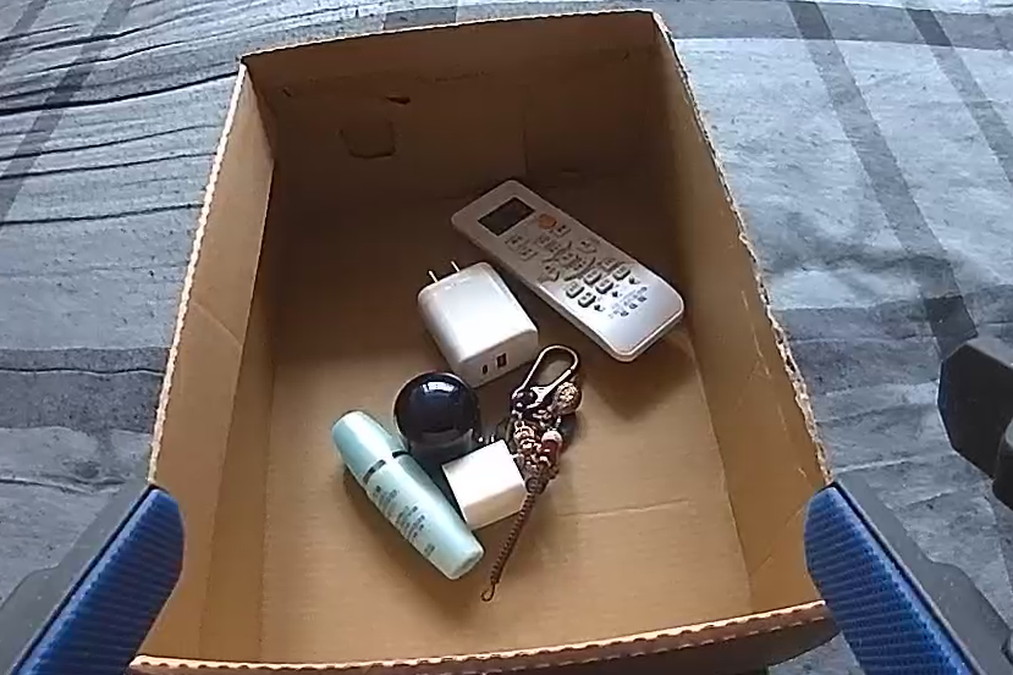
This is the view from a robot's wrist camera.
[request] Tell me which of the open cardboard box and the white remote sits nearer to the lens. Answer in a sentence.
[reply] The open cardboard box is closer.
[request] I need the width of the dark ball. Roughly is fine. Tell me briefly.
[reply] Close to 37 millimetres.
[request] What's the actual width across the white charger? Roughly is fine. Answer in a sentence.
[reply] It's about 44 millimetres across.
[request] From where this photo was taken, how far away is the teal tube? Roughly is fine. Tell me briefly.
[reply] About 301 millimetres from the camera.
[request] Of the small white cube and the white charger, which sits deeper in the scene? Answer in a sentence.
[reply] The white charger is further away.
